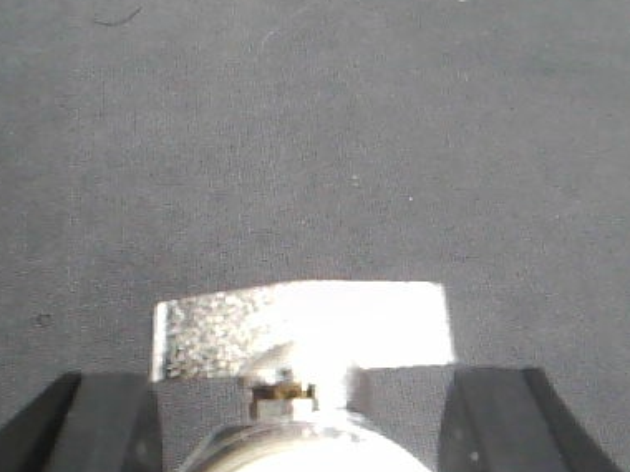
Input: Depth estimate for the flat silver handle at pixel (x=304, y=328), please.
Output: 118 millimetres.
Input: The surface at (x=557, y=67): less than 700 millimetres from camera? Write 1 for yes and 0 for no.
Output: 1
Input: Where along the depth axis is the belt at pixel (x=357, y=78), counting from the camera?
Output: 563 millimetres.
Input: Checking: how far is the surface at (x=128, y=37) from my camera right now?
Output: 588 millimetres.
Input: What's the straight distance from the flat silver handle at pixel (x=304, y=328) over to the belt at pixel (x=357, y=78)?
Output: 463 millimetres.
Input: Please estimate how far the surface at (x=516, y=207) lies from the surface at (x=304, y=242).
Output: 132 millimetres.
Input: In this picture, how far from the camera is the surface at (x=448, y=113)?
Output: 546 millimetres.
